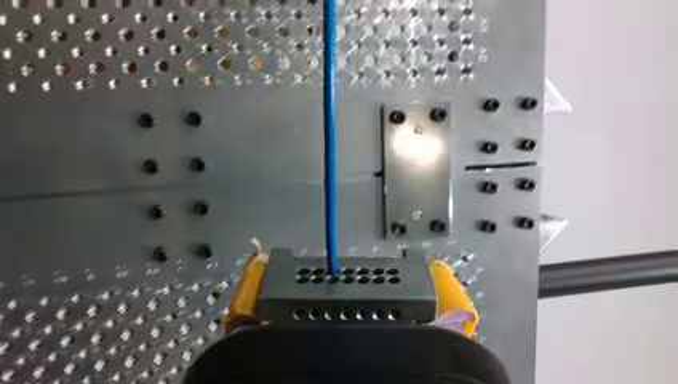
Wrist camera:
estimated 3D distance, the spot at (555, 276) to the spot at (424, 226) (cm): 15
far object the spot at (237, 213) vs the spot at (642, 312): spot at (642, 312)
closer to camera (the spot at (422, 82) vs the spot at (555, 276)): spot at (422, 82)
